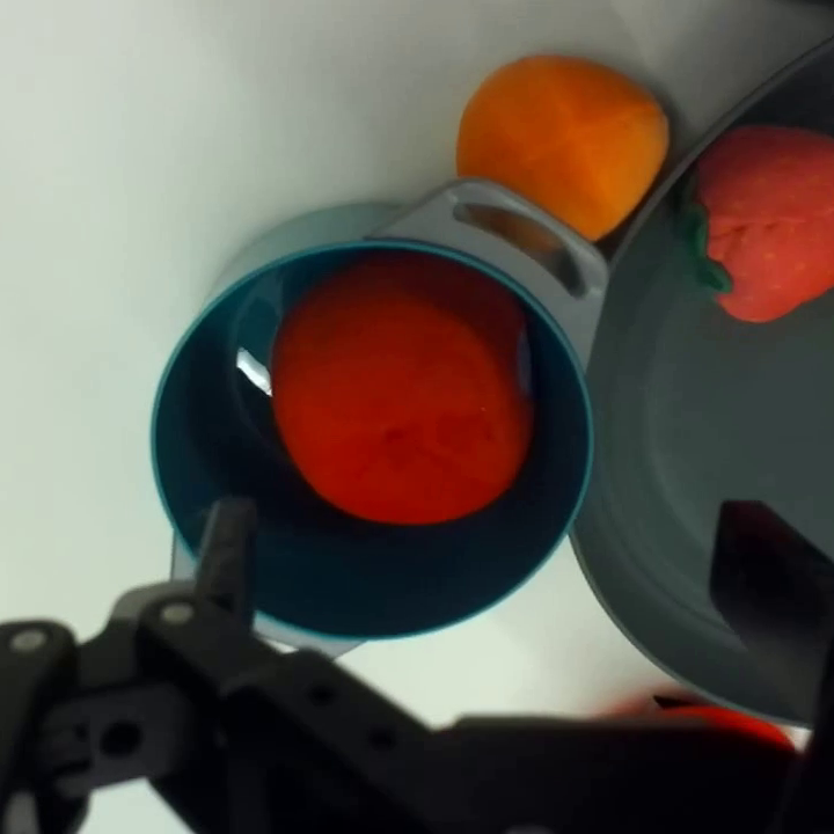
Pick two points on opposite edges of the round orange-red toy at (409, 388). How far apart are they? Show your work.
Actual size ≈ 6.9 cm
Edges: (273, 395), (524, 383)
Apparent size = √((524 - 273)² + (395 - 383)²) = 251 px
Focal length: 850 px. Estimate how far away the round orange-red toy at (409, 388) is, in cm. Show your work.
Distance = focal length × actual size / apparent size = 850 × 6.9 / 251 = 23.4 cm
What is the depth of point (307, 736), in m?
0.085
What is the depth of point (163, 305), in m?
0.288
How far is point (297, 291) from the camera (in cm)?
26.9
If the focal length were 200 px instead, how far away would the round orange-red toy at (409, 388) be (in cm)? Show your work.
Distance = focal length × actual size / apparent size = 200 × 6.9 / 251 = 5.5 cm
